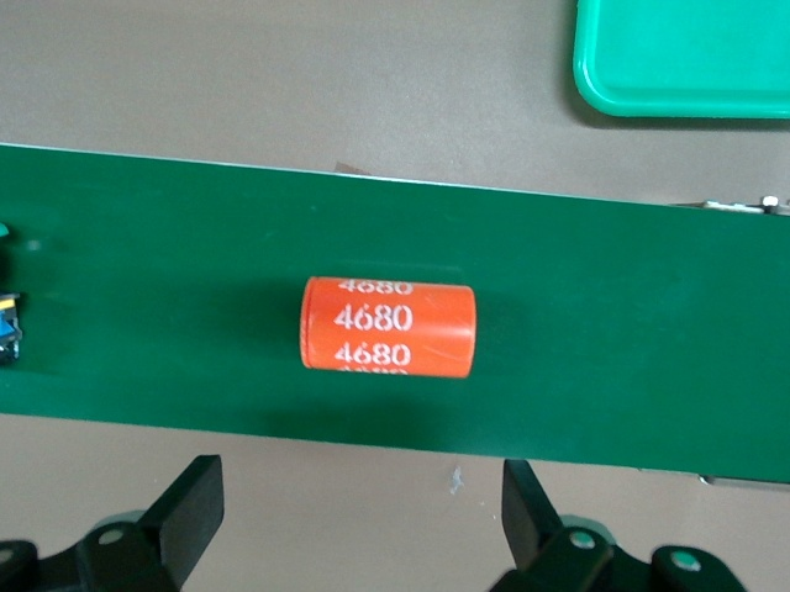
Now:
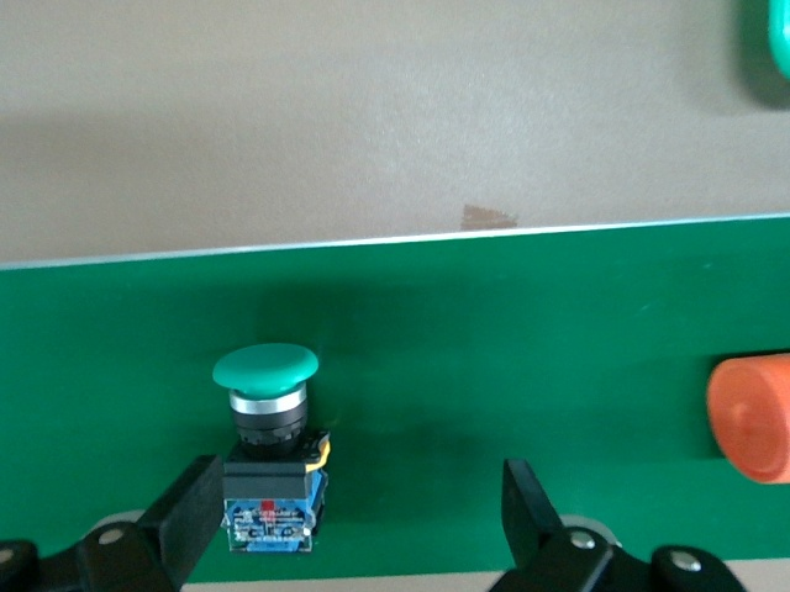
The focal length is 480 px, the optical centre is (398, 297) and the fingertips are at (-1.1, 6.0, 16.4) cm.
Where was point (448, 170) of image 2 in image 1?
[326, 131]
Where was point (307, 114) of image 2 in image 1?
[218, 66]
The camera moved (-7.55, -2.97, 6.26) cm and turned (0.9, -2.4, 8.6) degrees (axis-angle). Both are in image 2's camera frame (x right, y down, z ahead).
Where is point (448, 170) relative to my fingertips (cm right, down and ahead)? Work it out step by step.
In image 1: (326, 131)
Lens distortion: small
Corrected for the turn = (326, 131) rotated by (-0.9, 2.4, -8.6) degrees = (324, 151)
Disparity in x = 324 − 448 = -124 px
Pixels from centre = 324 − 398 = -74 px
Depth = (focal length × move right − pixels from centre × move ahead) ÷ disparity = (480 × (-7.55) − (-74) × 6.26) ÷ (-124) = (-3624 − (-463.24)) ÷ (-124) = -3160.76 ÷ (-124) = 25.5 cm
Right of the camera = (x − centre x) × depth ÷ focal length = (448 − 398) × 25.5 ÷ 480 = 2.7 cm
Down from the camera = (y − centre y) × depth ÷ focal length = (170 − 297) × 25.5 ÷ 480 = -6.7 cm
From the fingertips = (right, down, depth) − fingertips = (2.7, -6.7, 25.5) − (-1.1, 6.0, 16.4) = (3.8, -12.7, 9.1) cm
Would the fingertips close on that exact spot? no
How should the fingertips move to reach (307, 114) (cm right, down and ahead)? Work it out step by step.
In image 1: (218, 66)
Lens distortion: small
Corrected for the turn = (218, 66) rotated by (-0.9, 2.4, -8.6) degrees = (211, 106)
Disparity in x = 211 − 307 = -96 px
Pixels from centre = 211 − 398 = -187 px
Depth = (focal length × move right − pixels from centre × move ahead) ÷ disparity = (480 × (-7.55) − (-187) × 6.26) ÷ (-96) = (-3624 − (-1170.62)) ÷ (-96) = -2453.38 ÷ (-96) = 25.6 cm
Right of the camera ≈ -4.8 cm
Down from the camera ≈ -9.9 cm
From the fingertips = (right, down, depth) − fingertips = (-4.8, -9.9, 25.6) − (-1.1, 6.0, 16.4) = (-3.7, -15.9, 9.2) cm
Would the fingertips close on that exact spot? no
